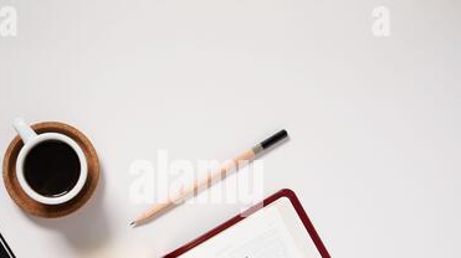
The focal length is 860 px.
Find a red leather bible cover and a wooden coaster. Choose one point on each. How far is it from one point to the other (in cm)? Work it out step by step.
Red leather bible cover: pixel (199, 241), depth ≈ 81.5 cm
Wooden coaster: pixel (30, 201), depth ≈ 81.1 cm
Difference in the image plane ≈ 16.4 cm
Depth difference = 81.5 − 81.1 = 0.4 cm
Distance = √(difference in the image plane² + depth difference²) = √(16.4² + 0.4²) = 16.4 cm
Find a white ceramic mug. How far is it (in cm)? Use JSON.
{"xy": [35, 142], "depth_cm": 76.2}
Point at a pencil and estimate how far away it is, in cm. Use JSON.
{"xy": [210, 177], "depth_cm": 83.8}
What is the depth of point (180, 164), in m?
0.844
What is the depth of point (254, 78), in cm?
84.7
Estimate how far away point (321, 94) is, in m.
0.852
